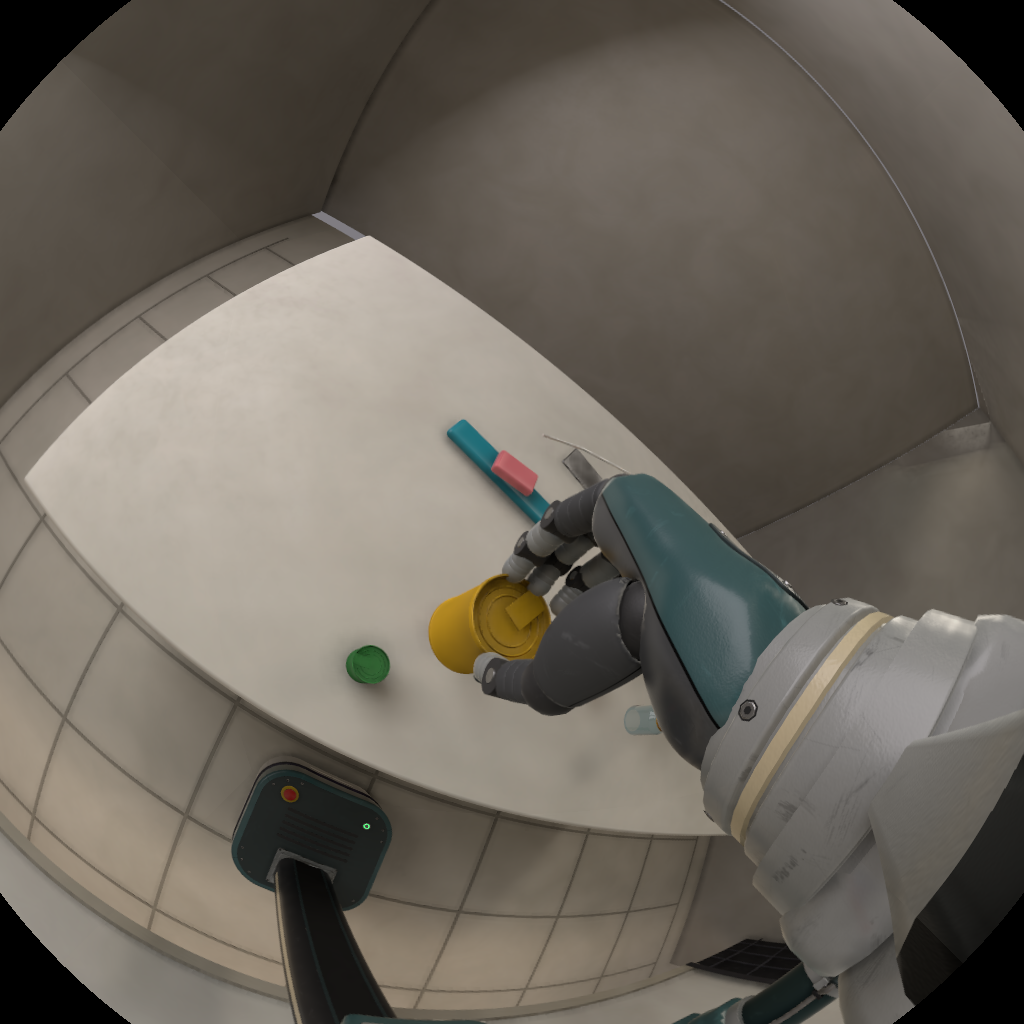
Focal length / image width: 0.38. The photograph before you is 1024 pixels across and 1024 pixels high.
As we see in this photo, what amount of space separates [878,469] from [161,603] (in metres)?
3.716

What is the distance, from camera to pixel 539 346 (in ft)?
7.990

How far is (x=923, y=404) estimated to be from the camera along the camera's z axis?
1.503 m

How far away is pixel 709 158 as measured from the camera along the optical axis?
3.899ft

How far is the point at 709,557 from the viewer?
0.275 ft

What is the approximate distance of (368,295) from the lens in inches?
30.06

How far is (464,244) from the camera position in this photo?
6.587ft

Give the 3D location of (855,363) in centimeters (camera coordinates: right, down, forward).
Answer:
(219.5, -94.9, 162.9)

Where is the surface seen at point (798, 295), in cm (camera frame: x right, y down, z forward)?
(165.8, -125.3, 153.8)

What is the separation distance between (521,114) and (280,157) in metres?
1.348

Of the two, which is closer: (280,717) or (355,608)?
(280,717)

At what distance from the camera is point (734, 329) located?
1.874 m

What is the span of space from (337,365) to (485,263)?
1937mm

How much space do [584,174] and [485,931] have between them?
3546mm

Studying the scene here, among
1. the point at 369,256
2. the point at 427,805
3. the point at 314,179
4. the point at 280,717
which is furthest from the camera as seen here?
the point at 314,179

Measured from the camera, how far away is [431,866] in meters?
0.918

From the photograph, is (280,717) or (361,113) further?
(361,113)

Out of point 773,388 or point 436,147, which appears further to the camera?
point 773,388

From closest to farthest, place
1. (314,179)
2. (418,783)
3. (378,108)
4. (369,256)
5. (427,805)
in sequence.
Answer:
(418,783) < (369,256) < (427,805) < (378,108) < (314,179)

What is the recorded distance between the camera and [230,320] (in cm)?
53.9

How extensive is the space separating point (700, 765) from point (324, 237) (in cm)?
287.3

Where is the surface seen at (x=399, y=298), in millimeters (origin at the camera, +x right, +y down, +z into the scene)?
(-276, -523, 816)

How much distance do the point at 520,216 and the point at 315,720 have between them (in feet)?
8.028
